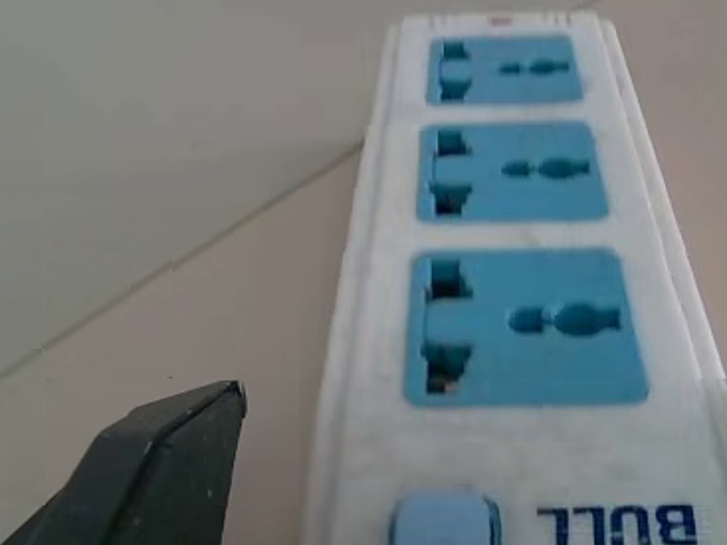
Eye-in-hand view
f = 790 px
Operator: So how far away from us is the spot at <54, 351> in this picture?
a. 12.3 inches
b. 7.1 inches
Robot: b. 7.1 inches
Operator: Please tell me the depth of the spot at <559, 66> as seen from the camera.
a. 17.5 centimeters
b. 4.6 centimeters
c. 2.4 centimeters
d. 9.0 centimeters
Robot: a. 17.5 centimeters
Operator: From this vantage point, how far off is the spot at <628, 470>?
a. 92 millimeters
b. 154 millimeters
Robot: a. 92 millimeters
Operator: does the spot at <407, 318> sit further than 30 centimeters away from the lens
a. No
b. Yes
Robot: a. No
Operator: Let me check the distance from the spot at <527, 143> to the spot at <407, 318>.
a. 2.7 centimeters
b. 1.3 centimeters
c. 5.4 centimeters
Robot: c. 5.4 centimeters
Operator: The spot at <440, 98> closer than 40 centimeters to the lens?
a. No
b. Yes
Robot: b. Yes
